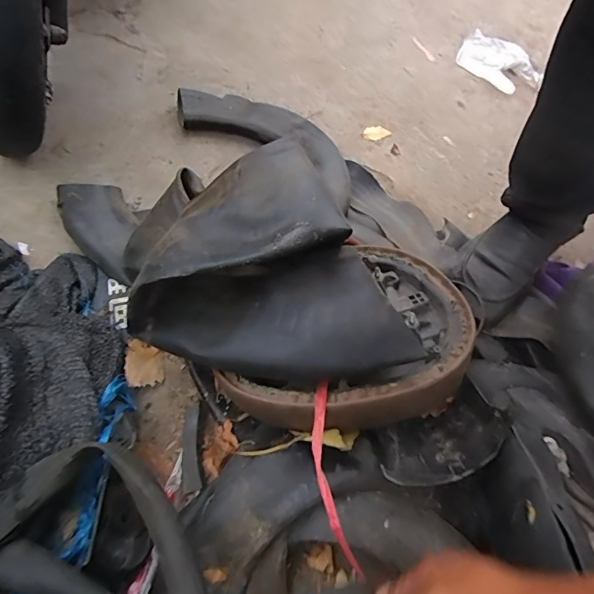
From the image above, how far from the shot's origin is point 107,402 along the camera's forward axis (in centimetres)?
48.9

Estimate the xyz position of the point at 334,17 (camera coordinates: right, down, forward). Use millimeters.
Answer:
(82, -620, 1003)

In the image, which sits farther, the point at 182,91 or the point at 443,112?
the point at 443,112

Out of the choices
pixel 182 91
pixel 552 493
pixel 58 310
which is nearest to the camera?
pixel 552 493

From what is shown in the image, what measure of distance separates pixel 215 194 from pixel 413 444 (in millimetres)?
332

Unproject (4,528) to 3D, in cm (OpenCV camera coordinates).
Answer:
(-23.8, 18.8, 37.6)

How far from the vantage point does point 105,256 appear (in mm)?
597

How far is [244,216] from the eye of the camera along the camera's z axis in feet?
1.388

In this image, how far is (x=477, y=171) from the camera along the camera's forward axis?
31.08 inches

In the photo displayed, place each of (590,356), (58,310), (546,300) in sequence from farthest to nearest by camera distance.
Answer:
(546,300)
(58,310)
(590,356)

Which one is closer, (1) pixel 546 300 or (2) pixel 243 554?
(2) pixel 243 554

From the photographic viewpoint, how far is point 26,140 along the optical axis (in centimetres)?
60.7

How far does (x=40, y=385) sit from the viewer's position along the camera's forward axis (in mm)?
483

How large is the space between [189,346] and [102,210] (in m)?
0.296

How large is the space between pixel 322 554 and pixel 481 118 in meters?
0.770

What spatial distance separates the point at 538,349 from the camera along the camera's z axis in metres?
0.566

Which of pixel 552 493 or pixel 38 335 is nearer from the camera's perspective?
pixel 552 493

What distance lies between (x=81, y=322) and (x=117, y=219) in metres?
0.170

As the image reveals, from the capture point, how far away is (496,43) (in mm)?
972

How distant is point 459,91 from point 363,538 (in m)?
0.818

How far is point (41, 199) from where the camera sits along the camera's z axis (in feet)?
2.207

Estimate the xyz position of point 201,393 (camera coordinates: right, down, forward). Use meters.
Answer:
(-0.113, 0.112, 0.543)

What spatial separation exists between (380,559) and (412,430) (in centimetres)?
13.2
